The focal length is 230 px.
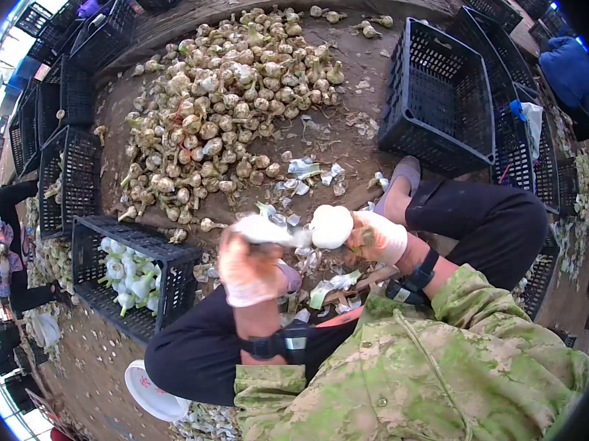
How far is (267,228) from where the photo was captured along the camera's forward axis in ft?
0.934

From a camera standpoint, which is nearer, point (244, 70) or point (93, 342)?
point (244, 70)

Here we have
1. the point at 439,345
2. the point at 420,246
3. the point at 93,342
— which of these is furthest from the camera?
the point at 93,342

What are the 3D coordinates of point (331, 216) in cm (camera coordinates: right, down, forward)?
(5.1, -0.5, 30.5)

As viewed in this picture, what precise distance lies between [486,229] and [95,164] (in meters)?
1.314

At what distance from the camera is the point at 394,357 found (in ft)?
0.663

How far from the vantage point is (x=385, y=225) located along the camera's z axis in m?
0.318

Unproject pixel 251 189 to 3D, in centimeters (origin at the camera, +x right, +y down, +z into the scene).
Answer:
(-13.1, -9.4, 67.6)

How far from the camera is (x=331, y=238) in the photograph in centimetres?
29.5

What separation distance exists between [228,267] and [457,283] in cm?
33.6

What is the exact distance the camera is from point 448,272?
0.288 meters

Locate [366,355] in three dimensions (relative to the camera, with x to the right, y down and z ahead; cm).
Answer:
(8.8, 16.1, 22.7)

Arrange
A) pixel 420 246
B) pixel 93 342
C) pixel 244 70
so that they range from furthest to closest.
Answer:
pixel 93 342
pixel 244 70
pixel 420 246

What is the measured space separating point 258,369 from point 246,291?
0.123 meters

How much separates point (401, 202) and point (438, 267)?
263mm

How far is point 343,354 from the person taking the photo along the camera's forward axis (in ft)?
0.896

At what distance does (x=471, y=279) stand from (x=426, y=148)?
413mm

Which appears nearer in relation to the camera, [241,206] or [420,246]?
[420,246]

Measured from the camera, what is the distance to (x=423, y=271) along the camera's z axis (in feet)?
0.986

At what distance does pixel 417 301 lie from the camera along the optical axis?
0.331 metres

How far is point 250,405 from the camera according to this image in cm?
25.2

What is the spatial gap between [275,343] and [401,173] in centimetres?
55.1

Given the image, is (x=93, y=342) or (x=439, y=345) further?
(x=93, y=342)
